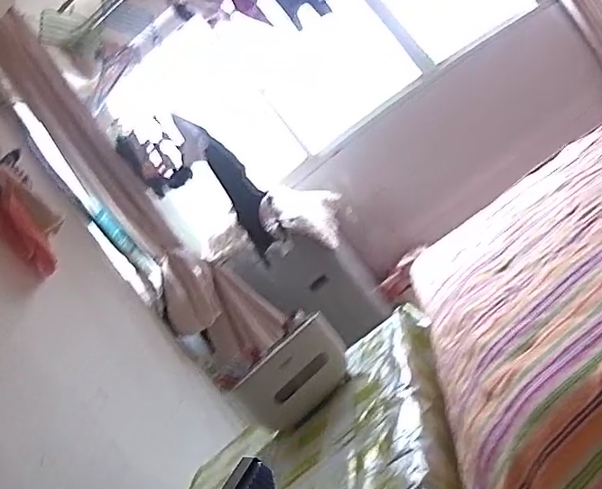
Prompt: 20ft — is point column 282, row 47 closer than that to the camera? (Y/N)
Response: Y

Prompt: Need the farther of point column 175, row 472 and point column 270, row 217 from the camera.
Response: Point column 270, row 217

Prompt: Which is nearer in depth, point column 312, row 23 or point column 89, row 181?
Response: Point column 89, row 181

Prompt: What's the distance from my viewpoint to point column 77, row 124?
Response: Around 6.6ft

